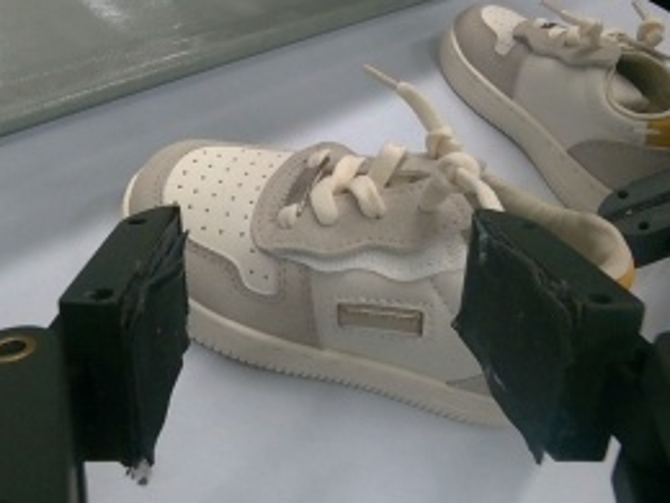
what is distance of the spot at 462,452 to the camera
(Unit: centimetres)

18.9 cm.

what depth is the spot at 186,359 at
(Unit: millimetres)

179 mm.

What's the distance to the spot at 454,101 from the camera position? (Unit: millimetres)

324 mm.

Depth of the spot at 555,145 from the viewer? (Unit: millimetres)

294 mm.

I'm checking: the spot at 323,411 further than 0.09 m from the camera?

Yes.

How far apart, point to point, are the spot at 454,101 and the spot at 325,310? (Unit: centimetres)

20.3 cm.

